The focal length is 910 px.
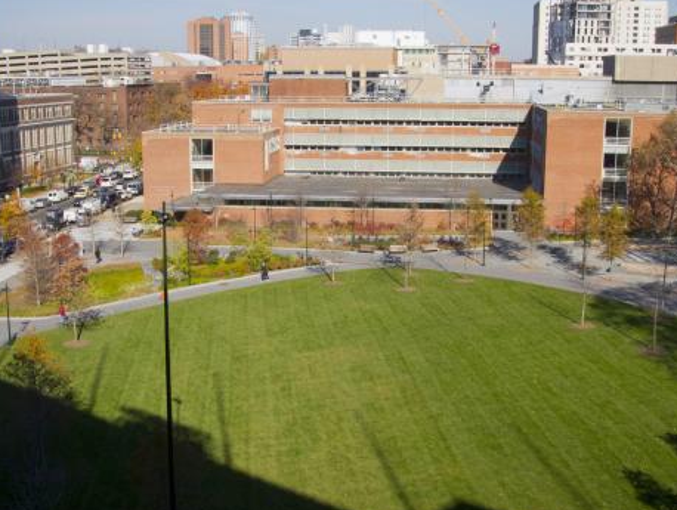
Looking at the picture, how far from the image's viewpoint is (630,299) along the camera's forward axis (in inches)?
1391

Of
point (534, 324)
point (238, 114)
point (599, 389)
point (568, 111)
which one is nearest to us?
point (599, 389)

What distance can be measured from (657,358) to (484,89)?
39431 millimetres

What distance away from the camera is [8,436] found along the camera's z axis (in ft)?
71.4

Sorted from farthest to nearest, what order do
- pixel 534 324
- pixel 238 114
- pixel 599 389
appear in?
pixel 238 114 → pixel 534 324 → pixel 599 389

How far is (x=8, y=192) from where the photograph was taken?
66018 millimetres

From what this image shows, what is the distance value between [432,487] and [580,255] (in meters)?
27.1

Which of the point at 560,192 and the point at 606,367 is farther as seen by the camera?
the point at 560,192

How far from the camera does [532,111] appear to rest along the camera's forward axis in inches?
2245

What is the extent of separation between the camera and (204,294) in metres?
37.0

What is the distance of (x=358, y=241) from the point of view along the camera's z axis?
48.0 meters

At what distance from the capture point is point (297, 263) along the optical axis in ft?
140

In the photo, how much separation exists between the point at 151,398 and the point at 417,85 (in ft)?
148

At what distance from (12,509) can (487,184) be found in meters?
43.6

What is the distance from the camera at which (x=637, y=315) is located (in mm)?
32938

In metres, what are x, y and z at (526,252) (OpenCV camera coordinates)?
(9.42, -0.14, 45.54)

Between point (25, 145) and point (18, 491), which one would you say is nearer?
point (18, 491)

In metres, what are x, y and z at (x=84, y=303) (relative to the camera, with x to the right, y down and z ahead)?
(-8.92, 1.72, 31.91)

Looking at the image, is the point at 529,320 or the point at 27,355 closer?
the point at 27,355

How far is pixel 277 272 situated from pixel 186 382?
49.2 ft

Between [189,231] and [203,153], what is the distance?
14726 mm

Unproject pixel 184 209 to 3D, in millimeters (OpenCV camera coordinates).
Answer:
(-8818, -2612, 51948)

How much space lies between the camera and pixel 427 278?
39763 millimetres
